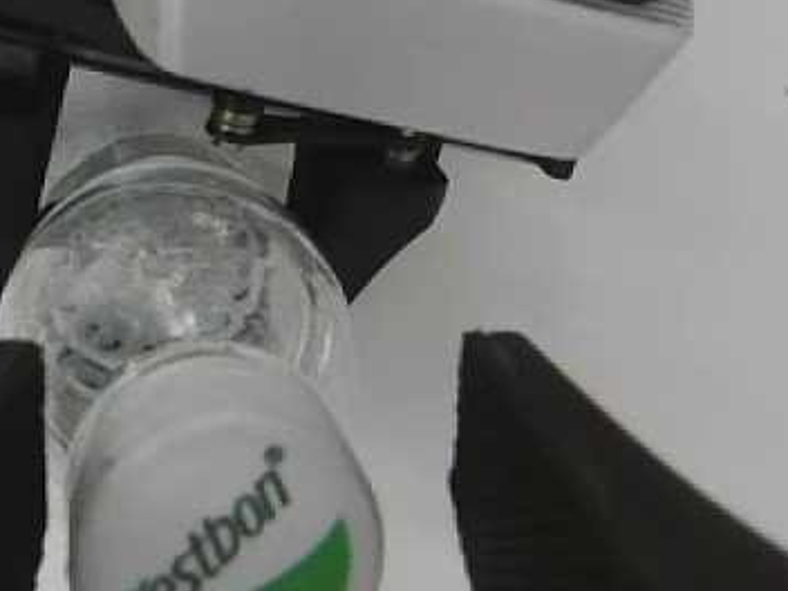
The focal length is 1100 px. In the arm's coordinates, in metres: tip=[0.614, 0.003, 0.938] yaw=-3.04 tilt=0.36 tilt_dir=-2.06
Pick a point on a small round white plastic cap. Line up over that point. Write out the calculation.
Small round white plastic cap: at (227, 533)
Where the gripper would land: (258, 422)
Gap right in the image ≈ -0.006 m
Gap up in the image ≈ -0.008 m
Image right, in the arm's axes = (cos(yaw), sin(yaw)) = (cos(-3.04), sin(-3.04)) = (-0.995, -0.101)
Image up, in the arm's axes = (-sin(yaw), cos(yaw)) = (0.101, -0.995)
Move = gap right · image right + gap up · image up = -0.006 · (-0.995, -0.101) + (-0.008) · (0.101, -0.995) = (0.005, 0.009) m
Target = tip + move = (0.614, 0.003) + (0.005, 0.009) = (0.619, 0.012) m
Length of the move = √(0.005² + 0.009²) = 0.010 m
Already lined up (within 0.02 m)? 0.010 < 0.02, so yes
